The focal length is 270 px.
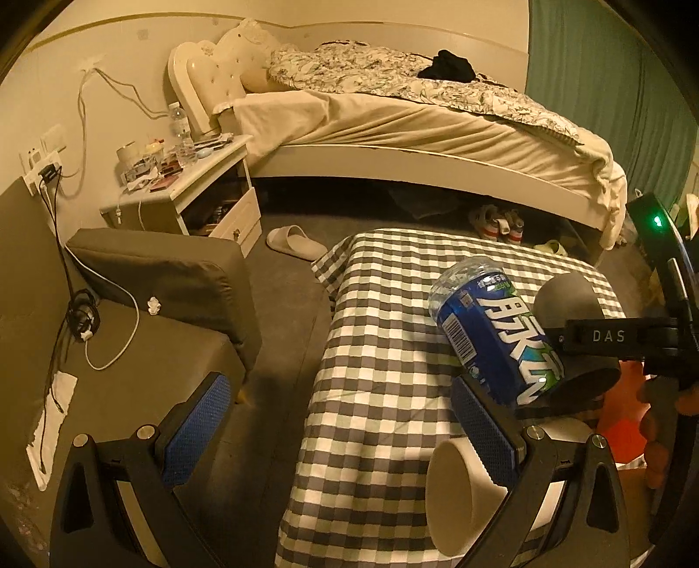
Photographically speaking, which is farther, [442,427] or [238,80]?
[238,80]

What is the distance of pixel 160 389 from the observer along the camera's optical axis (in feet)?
1.261

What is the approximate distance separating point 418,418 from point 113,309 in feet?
2.338

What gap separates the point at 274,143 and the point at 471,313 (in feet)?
3.395

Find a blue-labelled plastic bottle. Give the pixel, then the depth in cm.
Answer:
(494, 337), 14.4 cm

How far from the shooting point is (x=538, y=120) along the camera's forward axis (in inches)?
24.89

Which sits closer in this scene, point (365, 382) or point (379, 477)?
point (379, 477)

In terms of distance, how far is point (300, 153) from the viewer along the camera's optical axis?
0.939 m

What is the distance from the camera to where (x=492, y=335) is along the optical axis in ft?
0.476

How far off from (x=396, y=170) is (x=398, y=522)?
1046mm

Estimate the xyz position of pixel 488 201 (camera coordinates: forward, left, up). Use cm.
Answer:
(112.7, -74.2, 48.4)

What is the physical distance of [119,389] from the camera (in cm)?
37.2

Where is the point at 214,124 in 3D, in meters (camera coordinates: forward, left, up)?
(0.907, 0.551, 0.765)

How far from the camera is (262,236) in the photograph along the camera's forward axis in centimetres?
114.7

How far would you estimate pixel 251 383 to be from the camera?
69.8 centimetres

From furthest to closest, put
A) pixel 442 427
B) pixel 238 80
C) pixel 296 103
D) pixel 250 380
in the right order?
1. pixel 238 80
2. pixel 296 103
3. pixel 250 380
4. pixel 442 427

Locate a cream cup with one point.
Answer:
[463, 494]

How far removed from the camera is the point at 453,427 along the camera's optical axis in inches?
6.37

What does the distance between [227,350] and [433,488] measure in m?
0.453
